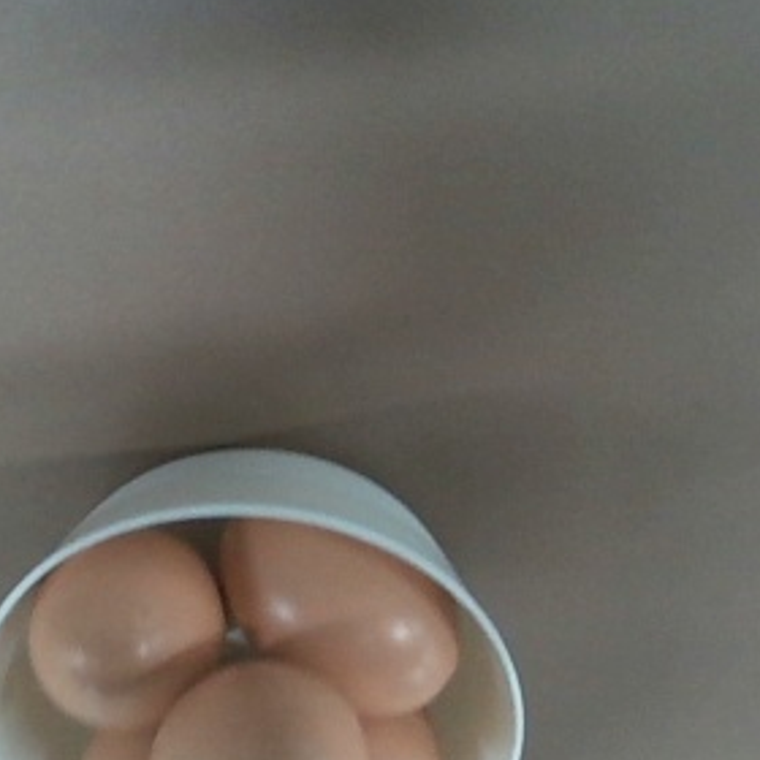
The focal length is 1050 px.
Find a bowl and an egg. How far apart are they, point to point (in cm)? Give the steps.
Bowl: at (223, 479), depth ≈ 22.6 cm
Egg: at (321, 601), depth ≈ 21.6 cm
Offset across the image ≈ 3.2 cm
Depth offset = 22.6 - 21.6 = 1.0 cm
Straight-line distance = √(offset across the image² + depth offset²) = √(3.2² + 1.0²) = 3.4 cm
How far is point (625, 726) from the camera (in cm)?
28.7
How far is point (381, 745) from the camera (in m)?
0.239
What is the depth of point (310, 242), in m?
0.222
